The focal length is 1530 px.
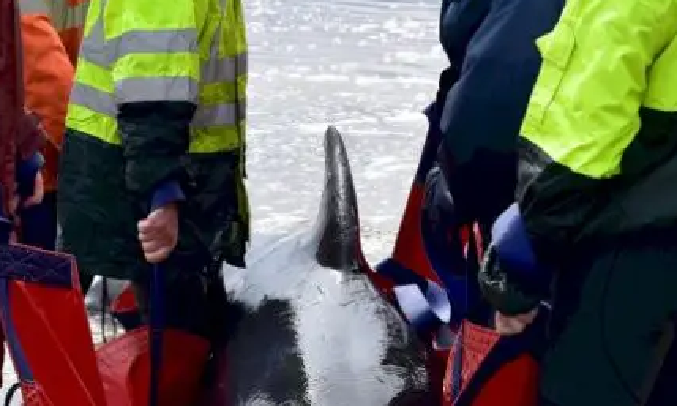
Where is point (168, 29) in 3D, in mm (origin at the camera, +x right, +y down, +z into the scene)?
(-436, -444, 3900)

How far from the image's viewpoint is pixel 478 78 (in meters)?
3.35

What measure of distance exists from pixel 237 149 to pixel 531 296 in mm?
1500

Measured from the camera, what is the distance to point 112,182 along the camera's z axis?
13.6 feet

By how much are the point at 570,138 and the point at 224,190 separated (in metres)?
1.66

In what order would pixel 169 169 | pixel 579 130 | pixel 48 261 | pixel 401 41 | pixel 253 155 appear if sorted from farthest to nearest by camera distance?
1. pixel 401 41
2. pixel 253 155
3. pixel 169 169
4. pixel 48 261
5. pixel 579 130

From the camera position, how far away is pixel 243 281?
4484 millimetres

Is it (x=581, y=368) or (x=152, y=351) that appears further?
(x=152, y=351)

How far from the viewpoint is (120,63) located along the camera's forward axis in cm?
392

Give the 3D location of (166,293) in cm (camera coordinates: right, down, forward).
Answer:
(-47, 25, 420)

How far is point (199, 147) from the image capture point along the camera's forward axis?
417 cm

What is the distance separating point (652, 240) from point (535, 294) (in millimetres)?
253

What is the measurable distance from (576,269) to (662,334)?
201 mm

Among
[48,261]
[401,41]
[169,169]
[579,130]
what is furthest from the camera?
[401,41]

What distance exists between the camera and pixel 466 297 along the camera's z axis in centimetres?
414

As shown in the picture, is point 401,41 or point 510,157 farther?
point 401,41

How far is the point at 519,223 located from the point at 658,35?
1.44 feet

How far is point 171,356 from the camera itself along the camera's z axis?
13.9ft

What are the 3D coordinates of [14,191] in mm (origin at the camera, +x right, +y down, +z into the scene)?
(-751, -26, 3539)

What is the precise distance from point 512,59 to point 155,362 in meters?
1.42

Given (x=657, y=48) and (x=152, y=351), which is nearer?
(x=657, y=48)

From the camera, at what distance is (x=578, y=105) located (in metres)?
2.76

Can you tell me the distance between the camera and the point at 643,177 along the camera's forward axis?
2836 mm
